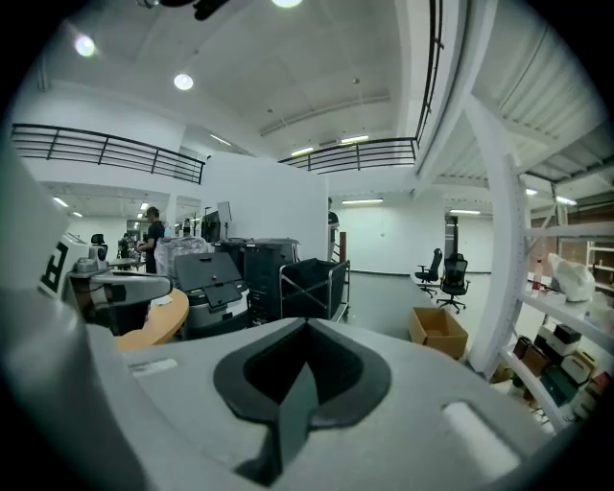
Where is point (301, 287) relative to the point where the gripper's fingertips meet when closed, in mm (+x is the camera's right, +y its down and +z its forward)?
(-56, 310, 1155)

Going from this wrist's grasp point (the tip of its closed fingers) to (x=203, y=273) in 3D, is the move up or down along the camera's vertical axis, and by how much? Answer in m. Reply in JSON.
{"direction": "down", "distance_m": 0.155}

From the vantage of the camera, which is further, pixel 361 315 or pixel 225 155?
pixel 225 155

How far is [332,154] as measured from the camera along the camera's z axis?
363.4 cm

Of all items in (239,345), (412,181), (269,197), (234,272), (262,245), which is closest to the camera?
(239,345)

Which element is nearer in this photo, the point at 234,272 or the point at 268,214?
the point at 234,272

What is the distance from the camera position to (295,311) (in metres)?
1.301

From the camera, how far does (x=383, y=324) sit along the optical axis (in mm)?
1594

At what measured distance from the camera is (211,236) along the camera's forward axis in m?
2.715

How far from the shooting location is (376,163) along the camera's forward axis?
3.169 m

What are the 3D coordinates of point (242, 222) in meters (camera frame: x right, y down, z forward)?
(-1.275, -0.471, 2.615)

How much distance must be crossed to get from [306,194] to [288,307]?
63.14 inches

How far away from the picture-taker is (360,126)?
4.781 m

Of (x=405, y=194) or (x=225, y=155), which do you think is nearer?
(x=225, y=155)

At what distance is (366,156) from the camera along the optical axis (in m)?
3.247

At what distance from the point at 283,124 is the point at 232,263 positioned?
20.231 ft

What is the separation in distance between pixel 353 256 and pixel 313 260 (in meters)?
2.974

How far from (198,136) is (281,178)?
4973mm

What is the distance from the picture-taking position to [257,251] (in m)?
1.509

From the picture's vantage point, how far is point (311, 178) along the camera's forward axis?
82.70 inches

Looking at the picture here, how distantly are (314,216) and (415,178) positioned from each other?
2663 millimetres

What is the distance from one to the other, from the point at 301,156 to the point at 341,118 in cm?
284.9

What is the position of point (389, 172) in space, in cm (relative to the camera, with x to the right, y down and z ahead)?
(190.8, -175.2, 292.9)

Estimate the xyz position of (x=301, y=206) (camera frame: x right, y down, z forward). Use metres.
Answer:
(-0.107, -0.607, 2.152)

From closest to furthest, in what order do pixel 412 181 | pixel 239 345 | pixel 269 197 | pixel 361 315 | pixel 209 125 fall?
pixel 239 345 < pixel 361 315 < pixel 269 197 < pixel 412 181 < pixel 209 125

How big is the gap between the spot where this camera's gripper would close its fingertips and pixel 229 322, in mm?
1145

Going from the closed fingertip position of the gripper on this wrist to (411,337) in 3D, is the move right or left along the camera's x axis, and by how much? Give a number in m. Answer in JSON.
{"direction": "right", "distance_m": 1.052}
